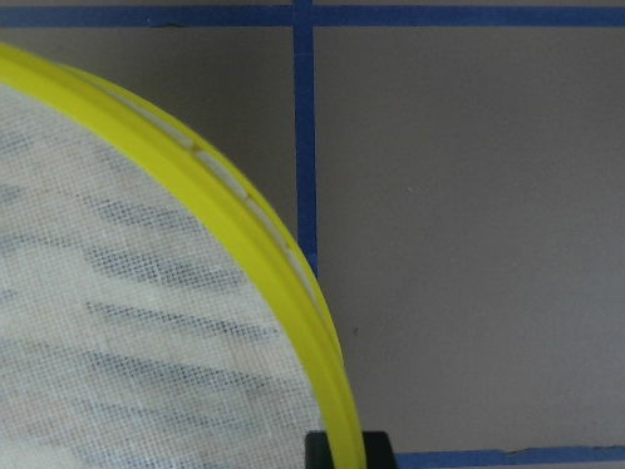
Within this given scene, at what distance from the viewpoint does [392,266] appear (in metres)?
0.307

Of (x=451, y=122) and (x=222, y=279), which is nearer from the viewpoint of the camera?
(x=222, y=279)

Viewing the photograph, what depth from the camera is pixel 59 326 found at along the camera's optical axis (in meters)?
0.161

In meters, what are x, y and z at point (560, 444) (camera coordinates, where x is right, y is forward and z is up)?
(0.140, 0.325, -0.119)

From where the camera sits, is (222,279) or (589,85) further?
(589,85)

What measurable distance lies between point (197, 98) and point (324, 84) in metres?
0.064

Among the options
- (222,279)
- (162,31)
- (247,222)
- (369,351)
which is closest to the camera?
(247,222)

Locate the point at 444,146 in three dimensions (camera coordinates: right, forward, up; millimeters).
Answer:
(68, 302, 46)

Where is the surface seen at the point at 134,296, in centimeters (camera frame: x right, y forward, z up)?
(-4.8, 15.7, -1.7)

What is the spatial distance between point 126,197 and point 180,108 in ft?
0.508

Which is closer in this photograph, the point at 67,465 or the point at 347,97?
the point at 67,465

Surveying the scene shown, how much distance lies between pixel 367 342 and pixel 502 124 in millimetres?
135

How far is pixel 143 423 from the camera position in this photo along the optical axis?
0.163m

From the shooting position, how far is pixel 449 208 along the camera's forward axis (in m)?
0.305

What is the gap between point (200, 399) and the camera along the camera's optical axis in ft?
0.523

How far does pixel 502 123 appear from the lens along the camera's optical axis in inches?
11.92

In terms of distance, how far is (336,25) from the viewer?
0.964 ft

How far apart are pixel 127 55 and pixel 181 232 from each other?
175mm

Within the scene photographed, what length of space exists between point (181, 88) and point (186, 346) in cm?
17.4

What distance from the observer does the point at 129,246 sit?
6.07 inches

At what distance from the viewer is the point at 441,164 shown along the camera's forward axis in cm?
30.3

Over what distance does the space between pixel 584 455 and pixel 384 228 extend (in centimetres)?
17.6

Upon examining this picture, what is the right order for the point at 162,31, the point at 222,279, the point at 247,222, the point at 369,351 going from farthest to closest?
the point at 369,351
the point at 162,31
the point at 222,279
the point at 247,222
